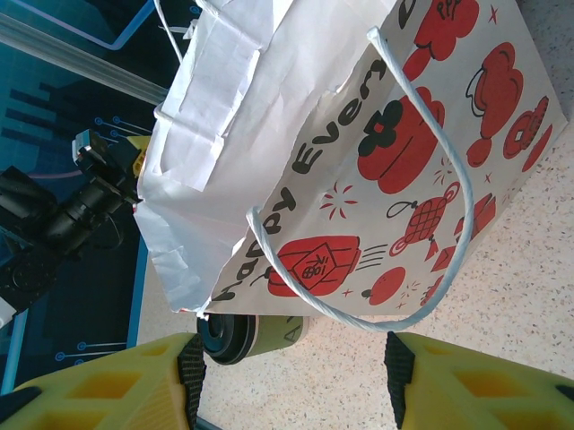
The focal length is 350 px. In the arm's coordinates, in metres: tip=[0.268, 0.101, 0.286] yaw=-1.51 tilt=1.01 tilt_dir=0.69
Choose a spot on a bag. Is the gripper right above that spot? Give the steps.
Bag: pixel (361, 214)
Going straight down, the gripper lands at: (527, 329)
Error right in the picture ≈ -0.033 m
Error up in the picture ≈ 0.065 m
Picture right, in the arm's axes = (cos(yaw), sin(yaw)) = (cos(-1.51), sin(-1.51)) = (0.061, -0.998)
Picture up, in the arm's axes = (-sin(yaw), cos(yaw)) = (0.998, 0.061)
Move = error right * picture right + error up * picture up = -0.033 * (0.061, -0.998) + 0.065 * (0.998, 0.061) = (0.063, 0.037) m
Target = tip + move = (0.268, 0.101) + (0.063, 0.037) = (0.331, 0.138) m
Length of the move = sqrt(0.063^2 + 0.037^2) = 0.073 m
Lined up (within 0.02 m)? 0.073 >= 0.02, so no
